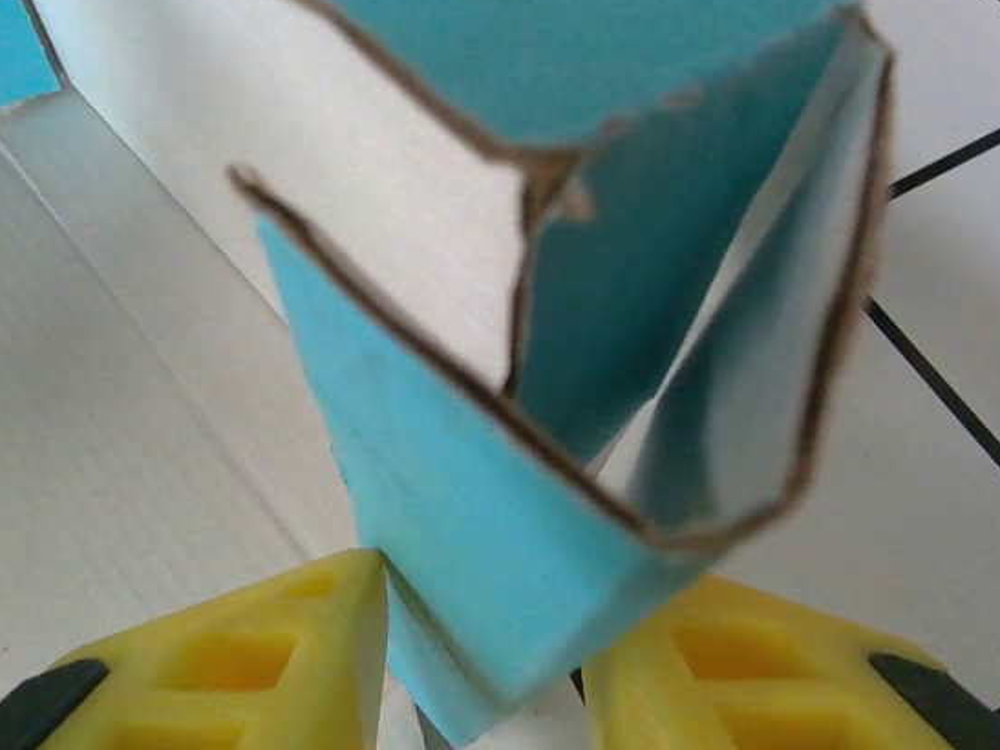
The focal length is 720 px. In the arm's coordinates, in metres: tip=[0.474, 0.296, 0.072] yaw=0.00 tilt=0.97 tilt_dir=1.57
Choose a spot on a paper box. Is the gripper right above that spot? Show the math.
Paper box: at (560, 136)
Going straight down, the gripper lands at: (479, 585)
Offset right in the image ≈ 0.005 m
Offset up in the image ≈ 0.013 m
Image right, in the arm's axes = (cos(yaw), sin(yaw)) = (cos(0.00), sin(0.00)) = (1.000, 0.000)
Image up, in the arm's axes = (-sin(yaw), cos(yaw)) = (0.000, 1.000)
Move = offset right * image right + offset up * image up = 0.005 * (1.000, 0.000) + 0.013 * (0.000, 1.000) = (0.005, 0.013) m
Goal = tip + move = (0.474, 0.296) + (0.005, 0.013) = (0.479, 0.309) m
Distance to move = sqrt(0.005^2 + 0.013^2) = 0.014 m
Lined up (within 0.02 m)? 0.014 < 0.02, so yes
